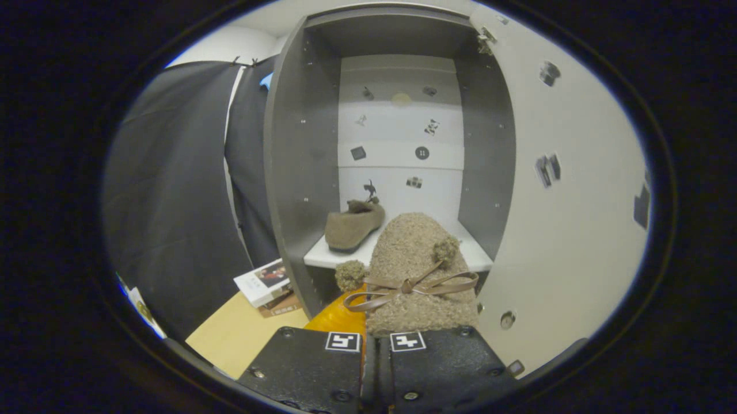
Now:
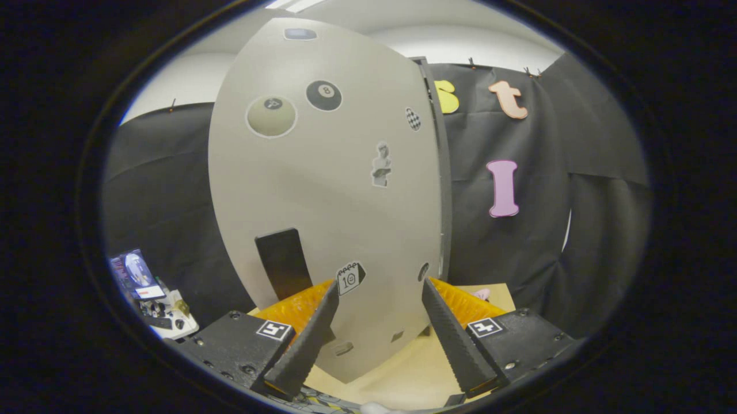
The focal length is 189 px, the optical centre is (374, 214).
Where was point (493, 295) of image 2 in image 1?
hidden
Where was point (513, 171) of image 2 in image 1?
hidden
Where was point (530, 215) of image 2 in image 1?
hidden
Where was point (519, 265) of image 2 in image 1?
hidden
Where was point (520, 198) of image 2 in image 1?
hidden
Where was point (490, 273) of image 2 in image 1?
hidden
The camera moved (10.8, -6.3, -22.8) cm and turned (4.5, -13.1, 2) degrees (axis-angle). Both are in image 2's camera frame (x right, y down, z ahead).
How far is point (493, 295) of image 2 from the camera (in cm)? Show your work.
In image 1: hidden, so can't triangulate
Depth by eye ≈ 69.3 cm
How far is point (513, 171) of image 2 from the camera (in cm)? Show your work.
In image 1: hidden, so can't triangulate
Depth by eye ≈ 71.5 cm
